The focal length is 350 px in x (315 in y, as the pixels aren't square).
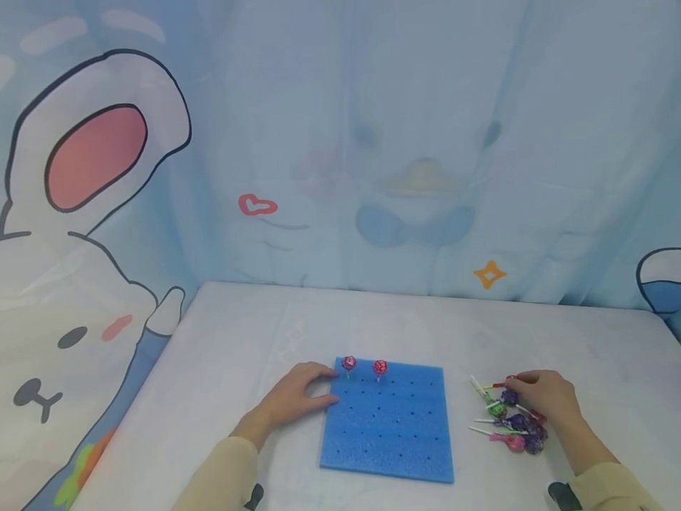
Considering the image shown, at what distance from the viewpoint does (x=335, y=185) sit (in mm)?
598

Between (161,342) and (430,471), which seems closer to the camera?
(430,471)

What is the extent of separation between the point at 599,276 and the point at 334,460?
62.6cm

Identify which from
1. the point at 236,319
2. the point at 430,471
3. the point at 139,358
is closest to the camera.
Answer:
the point at 430,471

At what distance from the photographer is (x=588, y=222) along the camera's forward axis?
58.4 centimetres

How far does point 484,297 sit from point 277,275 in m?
0.47

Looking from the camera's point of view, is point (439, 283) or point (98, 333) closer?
point (98, 333)

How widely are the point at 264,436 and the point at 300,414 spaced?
8.0 cm

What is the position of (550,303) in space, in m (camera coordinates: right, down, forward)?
(0.459, 0.117, 0.768)

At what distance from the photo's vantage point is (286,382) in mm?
577

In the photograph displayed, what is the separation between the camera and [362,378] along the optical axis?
625 millimetres

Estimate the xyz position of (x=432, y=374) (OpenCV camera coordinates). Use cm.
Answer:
(16.5, 23.6, 62.7)

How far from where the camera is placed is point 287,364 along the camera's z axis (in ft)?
2.19

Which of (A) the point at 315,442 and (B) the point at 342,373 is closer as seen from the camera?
(A) the point at 315,442

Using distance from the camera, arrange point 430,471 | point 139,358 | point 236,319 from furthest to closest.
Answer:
point 236,319 > point 139,358 > point 430,471

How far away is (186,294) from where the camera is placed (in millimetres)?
774

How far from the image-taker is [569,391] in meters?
0.51

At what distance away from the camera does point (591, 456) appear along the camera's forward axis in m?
0.42

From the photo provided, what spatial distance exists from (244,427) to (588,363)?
0.61 metres

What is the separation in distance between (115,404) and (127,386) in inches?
1.28

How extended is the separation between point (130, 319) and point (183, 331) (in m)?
0.16

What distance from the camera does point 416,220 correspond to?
24.98 inches

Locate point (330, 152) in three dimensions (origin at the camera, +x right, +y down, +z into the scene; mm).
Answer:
(-16, -179, 545)
